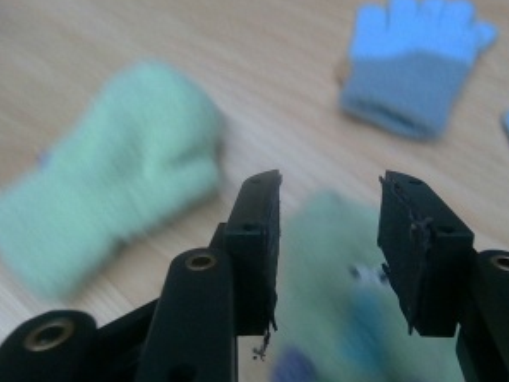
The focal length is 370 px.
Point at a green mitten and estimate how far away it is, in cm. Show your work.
Pixel: (129, 170)
Opposite edges: (19, 275), (203, 94)
Size in pixels = sqrt((203 - 19)^2 + (275 - 94)^2) = 258 px
Real size ≈ 10.9 cm
Distance = focal length * real size / size in pixels = 370 * 10.9 / 258 = 15.6 cm
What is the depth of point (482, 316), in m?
0.064
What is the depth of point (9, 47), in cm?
22.8
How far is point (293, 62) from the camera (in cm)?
23.1
